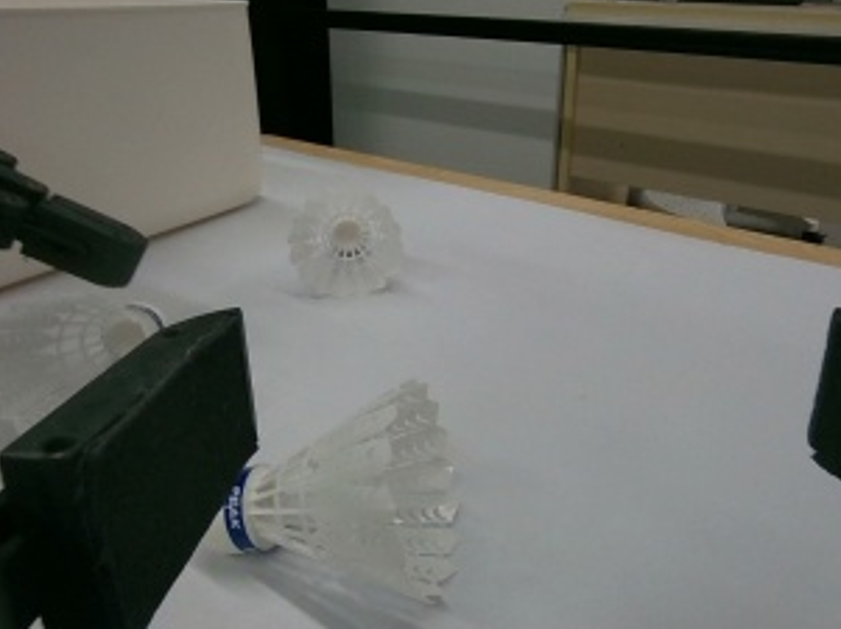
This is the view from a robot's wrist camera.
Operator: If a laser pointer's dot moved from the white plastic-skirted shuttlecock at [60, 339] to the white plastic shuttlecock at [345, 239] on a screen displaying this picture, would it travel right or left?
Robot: Right
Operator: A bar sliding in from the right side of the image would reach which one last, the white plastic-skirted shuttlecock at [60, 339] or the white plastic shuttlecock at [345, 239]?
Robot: The white plastic-skirted shuttlecock
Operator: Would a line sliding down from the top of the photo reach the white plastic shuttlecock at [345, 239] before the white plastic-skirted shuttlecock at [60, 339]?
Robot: Yes
